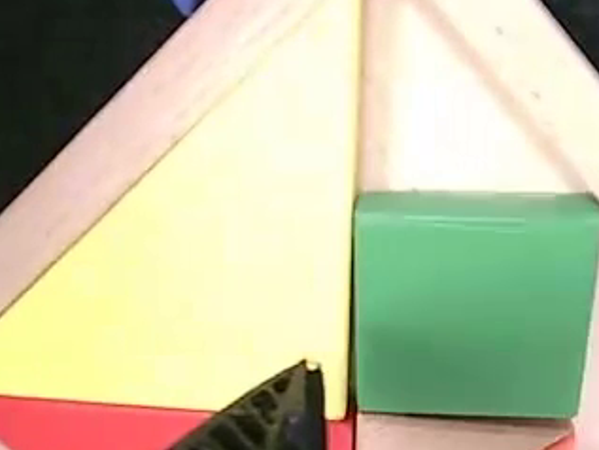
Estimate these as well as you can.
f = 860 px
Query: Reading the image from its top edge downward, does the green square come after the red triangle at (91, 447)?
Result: no
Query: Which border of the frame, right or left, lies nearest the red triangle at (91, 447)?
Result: left
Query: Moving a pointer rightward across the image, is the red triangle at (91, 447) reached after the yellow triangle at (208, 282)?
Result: no
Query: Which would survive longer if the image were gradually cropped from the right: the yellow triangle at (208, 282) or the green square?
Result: the yellow triangle
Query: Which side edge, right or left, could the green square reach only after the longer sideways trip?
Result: left
